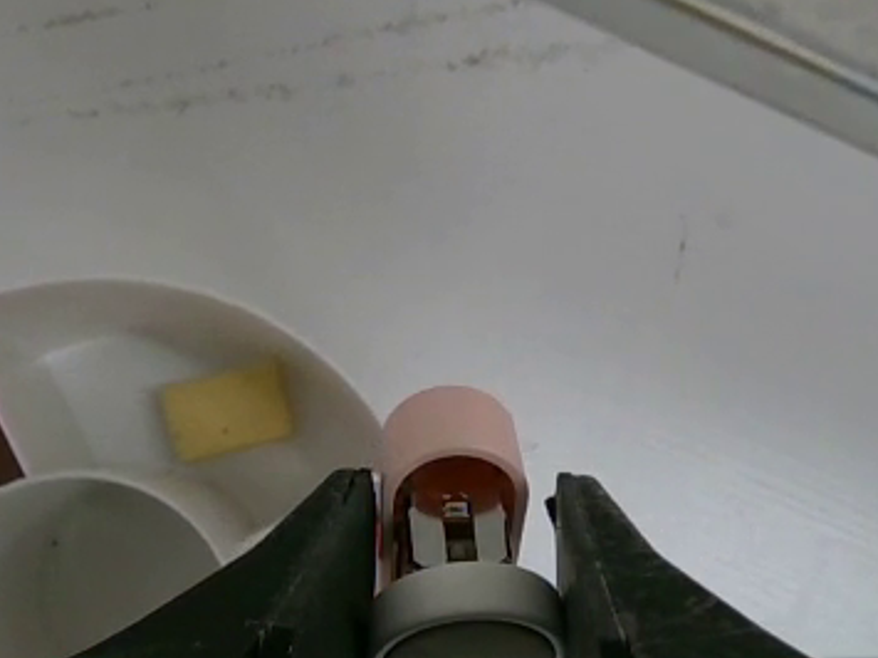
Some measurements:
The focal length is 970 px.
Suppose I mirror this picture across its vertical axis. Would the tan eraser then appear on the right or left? Right
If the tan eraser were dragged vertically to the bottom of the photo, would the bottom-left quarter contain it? Yes
